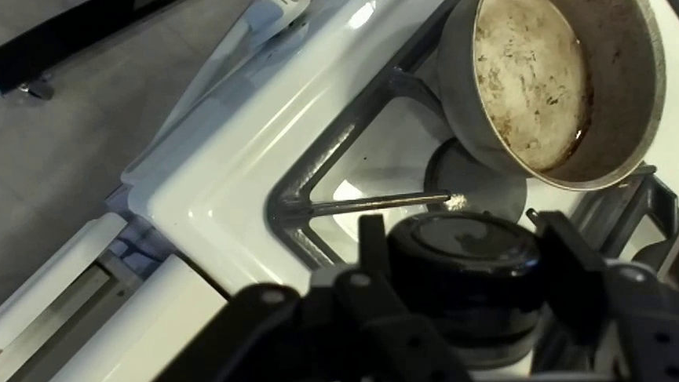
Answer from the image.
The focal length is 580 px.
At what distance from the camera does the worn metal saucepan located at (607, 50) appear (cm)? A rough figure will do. roughly 41cm
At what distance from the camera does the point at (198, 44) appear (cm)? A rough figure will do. roughly 125cm
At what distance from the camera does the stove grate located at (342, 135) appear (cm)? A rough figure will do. roughly 37cm
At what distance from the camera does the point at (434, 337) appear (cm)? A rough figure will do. roughly 10cm
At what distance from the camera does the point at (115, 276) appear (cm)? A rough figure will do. roughly 41cm
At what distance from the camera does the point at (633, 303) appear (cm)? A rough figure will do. roughly 11cm
